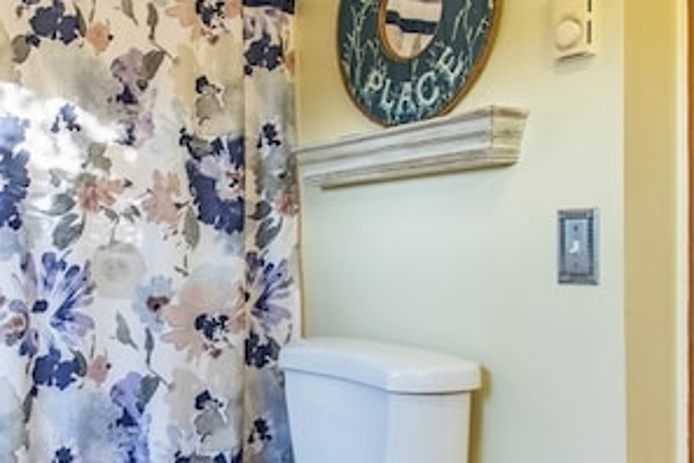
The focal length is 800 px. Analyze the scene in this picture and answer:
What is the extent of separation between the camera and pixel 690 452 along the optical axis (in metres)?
1.41

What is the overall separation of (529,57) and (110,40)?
0.89 metres

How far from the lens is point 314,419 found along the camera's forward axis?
166 cm

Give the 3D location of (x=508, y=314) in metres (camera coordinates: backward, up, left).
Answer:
(-1.50, -0.16, -0.29)

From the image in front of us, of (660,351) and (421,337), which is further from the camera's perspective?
(421,337)

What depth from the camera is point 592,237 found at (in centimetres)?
137

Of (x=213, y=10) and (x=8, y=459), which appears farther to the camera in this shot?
(x=213, y=10)

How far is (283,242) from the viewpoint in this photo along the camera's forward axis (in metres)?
1.97

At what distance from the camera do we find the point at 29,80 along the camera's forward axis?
165 cm

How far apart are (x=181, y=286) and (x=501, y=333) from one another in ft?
2.39

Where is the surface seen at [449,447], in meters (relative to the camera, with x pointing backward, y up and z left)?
(-1.47, -0.40, -0.19)

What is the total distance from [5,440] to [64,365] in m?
0.19

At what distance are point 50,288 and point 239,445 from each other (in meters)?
0.58

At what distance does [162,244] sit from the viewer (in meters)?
1.79

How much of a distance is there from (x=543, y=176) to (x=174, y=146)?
2.71 feet

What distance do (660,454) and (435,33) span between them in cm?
88

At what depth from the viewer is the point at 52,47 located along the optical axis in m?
1.68

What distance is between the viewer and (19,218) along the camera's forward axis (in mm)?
1609

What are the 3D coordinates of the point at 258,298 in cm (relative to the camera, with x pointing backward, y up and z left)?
(-194, -17, 22)

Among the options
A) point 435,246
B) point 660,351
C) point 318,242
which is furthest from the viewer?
point 318,242

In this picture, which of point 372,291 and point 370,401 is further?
point 372,291

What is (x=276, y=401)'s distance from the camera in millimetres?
1945

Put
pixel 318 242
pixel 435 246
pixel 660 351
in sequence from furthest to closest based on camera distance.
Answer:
pixel 318 242 → pixel 435 246 → pixel 660 351
